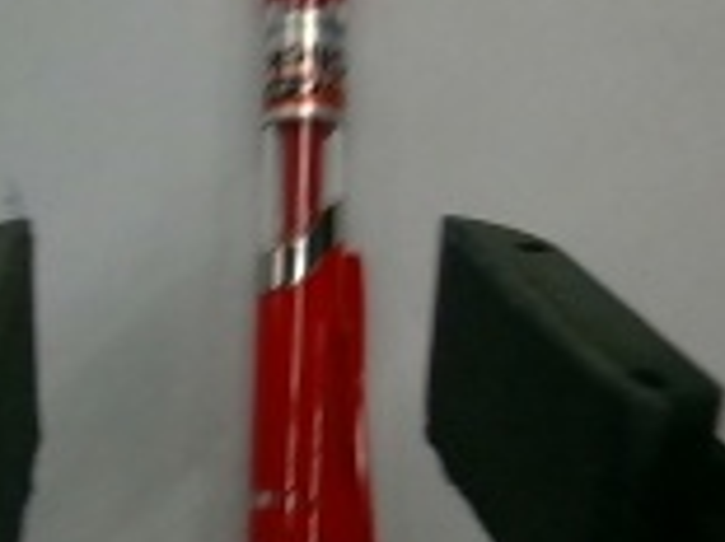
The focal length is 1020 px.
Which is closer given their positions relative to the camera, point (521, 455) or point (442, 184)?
point (521, 455)

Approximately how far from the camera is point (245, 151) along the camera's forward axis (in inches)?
5.71

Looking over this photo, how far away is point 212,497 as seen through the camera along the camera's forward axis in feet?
0.439

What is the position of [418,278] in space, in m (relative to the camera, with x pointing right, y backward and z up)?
(0.007, -0.147, -0.001)

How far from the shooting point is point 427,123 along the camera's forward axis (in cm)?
15.2

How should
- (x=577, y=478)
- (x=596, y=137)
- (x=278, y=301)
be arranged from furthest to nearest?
(x=596, y=137) > (x=278, y=301) > (x=577, y=478)

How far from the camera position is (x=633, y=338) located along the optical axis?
0.271 feet

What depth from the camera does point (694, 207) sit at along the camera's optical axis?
158mm

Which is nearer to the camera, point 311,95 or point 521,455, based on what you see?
point 521,455

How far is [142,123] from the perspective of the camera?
14.2 cm

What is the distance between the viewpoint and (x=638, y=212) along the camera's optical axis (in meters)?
0.156

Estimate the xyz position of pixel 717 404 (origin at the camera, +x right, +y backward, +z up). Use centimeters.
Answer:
(2.4, -7.6, -0.9)

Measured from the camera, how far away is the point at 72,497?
0.425 ft

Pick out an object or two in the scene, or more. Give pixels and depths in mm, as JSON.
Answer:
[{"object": "pen", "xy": [311, 231], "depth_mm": 140}]

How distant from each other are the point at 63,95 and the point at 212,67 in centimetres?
2.2

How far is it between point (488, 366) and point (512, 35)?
79mm

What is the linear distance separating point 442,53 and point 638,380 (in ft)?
0.288

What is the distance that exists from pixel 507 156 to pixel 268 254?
0.126 ft
